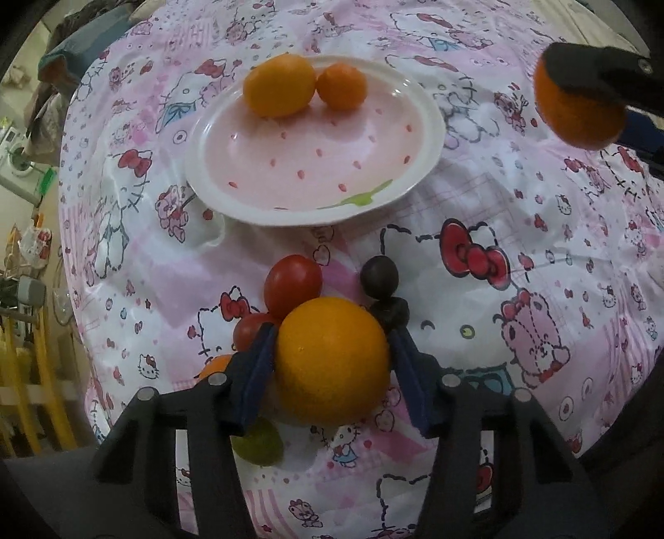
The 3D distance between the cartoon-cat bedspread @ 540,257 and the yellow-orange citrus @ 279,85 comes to 9.1 inches.
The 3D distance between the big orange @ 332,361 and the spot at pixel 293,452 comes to 3.1 inches.
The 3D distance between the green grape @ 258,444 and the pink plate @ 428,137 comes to 8.7 inches.
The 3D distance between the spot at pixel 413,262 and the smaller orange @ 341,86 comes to 5.8 inches.
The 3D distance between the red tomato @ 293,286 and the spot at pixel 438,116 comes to 6.3 inches.
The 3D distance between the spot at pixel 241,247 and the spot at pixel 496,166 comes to 7.6 inches.
